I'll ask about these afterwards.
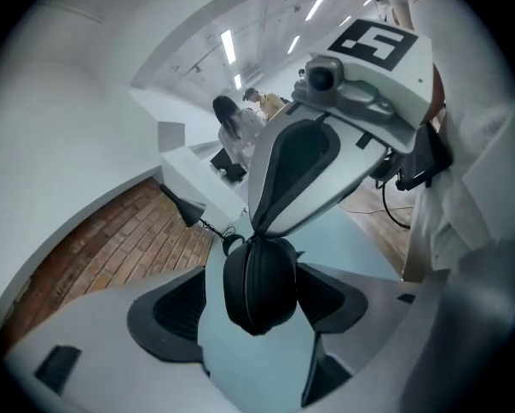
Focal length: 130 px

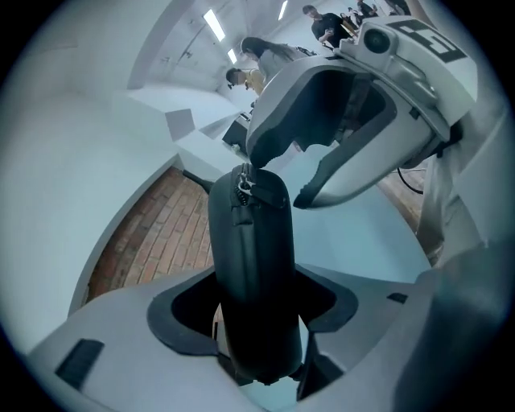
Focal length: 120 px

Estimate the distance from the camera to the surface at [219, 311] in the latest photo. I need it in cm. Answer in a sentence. Relative to the camera, the surface at [219, 311] in the latest photo sits at a depth of 49.6 cm.
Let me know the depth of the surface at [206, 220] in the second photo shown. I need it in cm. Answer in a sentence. From the look of it, the surface at [206, 220] in the second photo shown is 81.6 cm from the camera.
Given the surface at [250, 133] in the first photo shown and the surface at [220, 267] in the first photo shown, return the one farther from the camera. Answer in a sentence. Of the surface at [250, 133] in the first photo shown and the surface at [220, 267] in the first photo shown, the more remote from the camera is the surface at [250, 133] in the first photo shown.
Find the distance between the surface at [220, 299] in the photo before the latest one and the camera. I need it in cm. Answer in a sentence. The z-distance from the camera to the surface at [220, 299] in the photo before the latest one is 47.9 cm.
